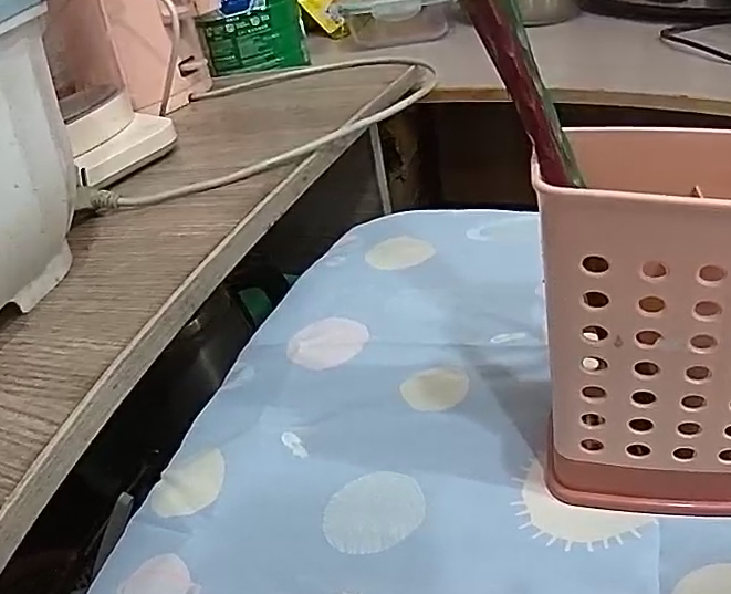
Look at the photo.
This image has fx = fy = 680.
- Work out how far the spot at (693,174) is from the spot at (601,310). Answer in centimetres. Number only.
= 7.3
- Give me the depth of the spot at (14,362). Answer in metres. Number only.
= 0.349
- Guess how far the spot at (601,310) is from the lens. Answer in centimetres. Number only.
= 22.0
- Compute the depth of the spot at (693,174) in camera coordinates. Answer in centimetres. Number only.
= 23.8
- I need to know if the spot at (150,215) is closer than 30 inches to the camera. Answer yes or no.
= Yes.
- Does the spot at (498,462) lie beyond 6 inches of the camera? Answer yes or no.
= Yes.
